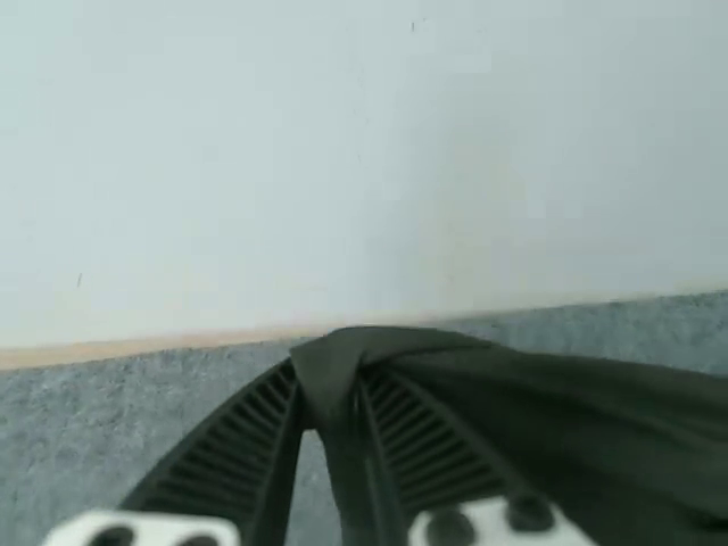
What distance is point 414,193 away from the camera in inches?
10.58

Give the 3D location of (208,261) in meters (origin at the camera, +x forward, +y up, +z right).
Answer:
(0.290, 0.008, -0.087)

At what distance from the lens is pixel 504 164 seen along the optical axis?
26.1cm

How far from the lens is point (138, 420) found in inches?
11.92

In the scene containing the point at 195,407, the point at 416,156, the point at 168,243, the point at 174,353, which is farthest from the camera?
the point at 174,353

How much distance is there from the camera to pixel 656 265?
321mm

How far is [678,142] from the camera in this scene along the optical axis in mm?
259

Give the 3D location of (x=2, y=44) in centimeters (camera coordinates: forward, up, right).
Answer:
(21.1, 9.5, -14.9)

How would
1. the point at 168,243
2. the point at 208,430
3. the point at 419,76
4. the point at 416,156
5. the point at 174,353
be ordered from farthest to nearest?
the point at 174,353 → the point at 168,243 → the point at 416,156 → the point at 419,76 → the point at 208,430

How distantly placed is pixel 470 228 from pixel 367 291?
0.242ft

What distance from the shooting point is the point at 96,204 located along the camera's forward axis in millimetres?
257

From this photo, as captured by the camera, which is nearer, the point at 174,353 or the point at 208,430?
the point at 208,430

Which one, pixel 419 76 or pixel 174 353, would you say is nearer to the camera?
pixel 419 76

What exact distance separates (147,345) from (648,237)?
0.317 m

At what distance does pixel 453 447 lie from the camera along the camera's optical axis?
9.5cm

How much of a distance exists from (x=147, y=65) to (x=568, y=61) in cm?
18.3

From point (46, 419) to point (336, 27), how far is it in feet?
0.907

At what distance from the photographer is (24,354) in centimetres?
32.9

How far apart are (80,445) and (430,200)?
0.791 feet

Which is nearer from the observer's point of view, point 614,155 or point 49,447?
point 614,155

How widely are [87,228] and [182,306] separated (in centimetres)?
7.2

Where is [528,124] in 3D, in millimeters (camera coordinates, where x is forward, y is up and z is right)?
(246, 72, 79)

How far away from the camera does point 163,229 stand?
0.272m
